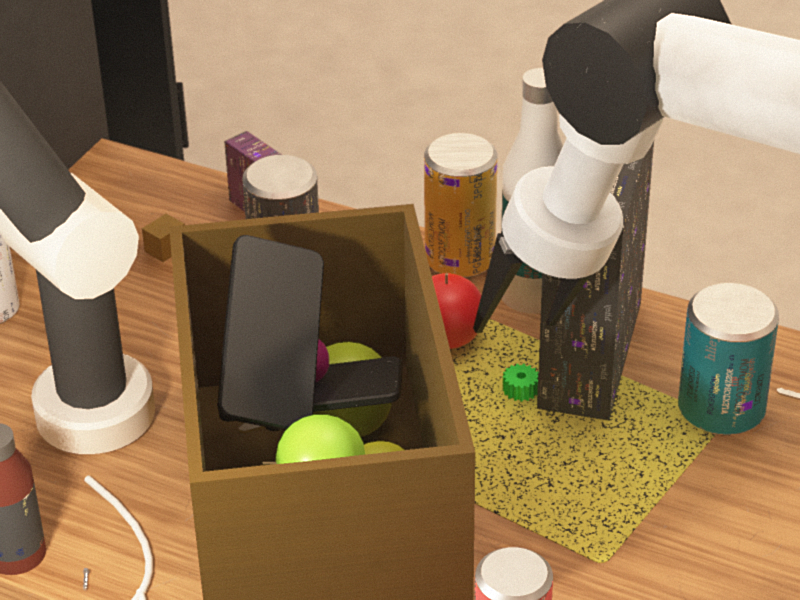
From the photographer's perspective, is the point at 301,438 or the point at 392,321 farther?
the point at 392,321

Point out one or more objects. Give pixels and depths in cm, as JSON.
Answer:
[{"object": "phone", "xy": [270, 333], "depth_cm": 149.3}, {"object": "block", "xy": [159, 237], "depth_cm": 179.6}]

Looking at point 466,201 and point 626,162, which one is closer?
point 626,162

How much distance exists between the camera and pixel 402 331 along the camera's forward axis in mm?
1659

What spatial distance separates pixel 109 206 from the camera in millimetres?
1495

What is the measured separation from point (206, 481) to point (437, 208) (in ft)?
1.587

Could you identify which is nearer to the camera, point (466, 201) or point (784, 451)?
point (784, 451)

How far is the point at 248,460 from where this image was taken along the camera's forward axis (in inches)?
62.78

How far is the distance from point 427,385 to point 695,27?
39.9cm

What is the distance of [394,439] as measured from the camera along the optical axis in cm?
161.2

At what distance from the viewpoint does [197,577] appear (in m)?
1.499

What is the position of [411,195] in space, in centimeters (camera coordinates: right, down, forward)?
(2.0, -18.4, 340.9)

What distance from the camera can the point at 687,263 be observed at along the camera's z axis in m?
3.246

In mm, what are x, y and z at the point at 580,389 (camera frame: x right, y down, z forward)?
(151, 75, 1616)

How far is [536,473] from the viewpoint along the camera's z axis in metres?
1.582

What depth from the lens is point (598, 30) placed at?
1.272 metres

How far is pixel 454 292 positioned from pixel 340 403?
8.42 inches

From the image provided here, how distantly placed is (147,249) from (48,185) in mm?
374
